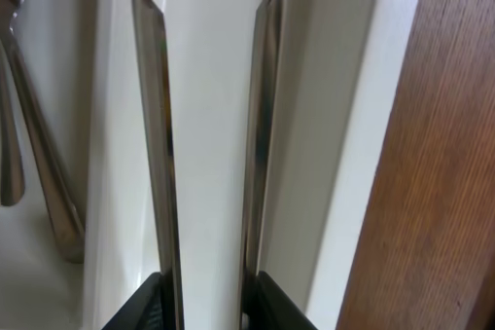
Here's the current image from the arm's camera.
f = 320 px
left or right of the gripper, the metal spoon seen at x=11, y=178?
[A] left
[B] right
[A] left
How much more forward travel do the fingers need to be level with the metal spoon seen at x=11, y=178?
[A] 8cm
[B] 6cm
[A] 8cm
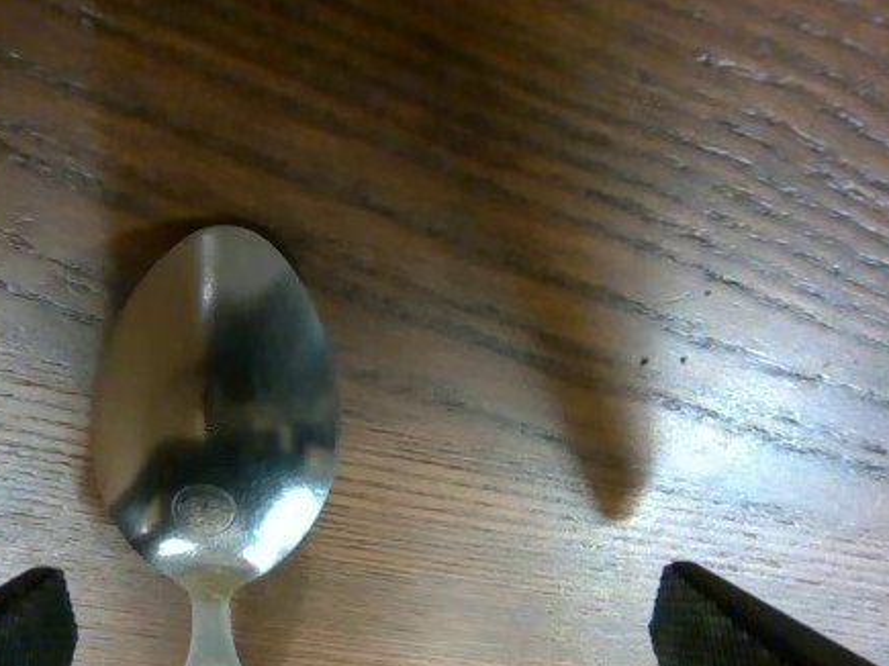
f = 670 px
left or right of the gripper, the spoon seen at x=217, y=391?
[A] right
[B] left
[B] left
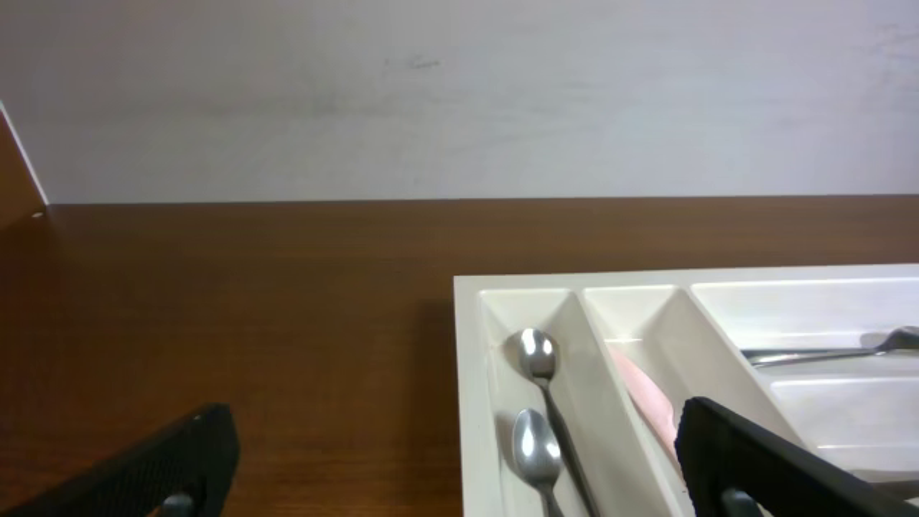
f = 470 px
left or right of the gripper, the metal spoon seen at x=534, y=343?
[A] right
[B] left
[A] right
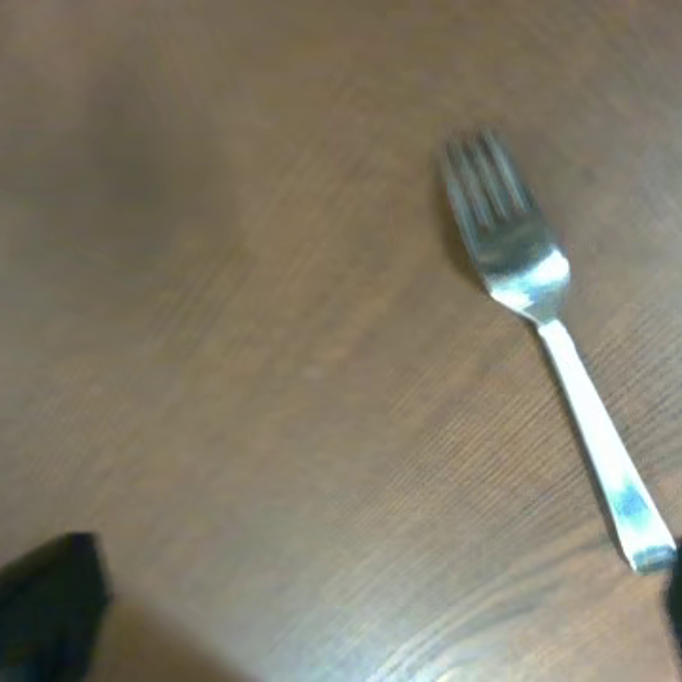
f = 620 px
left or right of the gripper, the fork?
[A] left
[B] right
[B] right
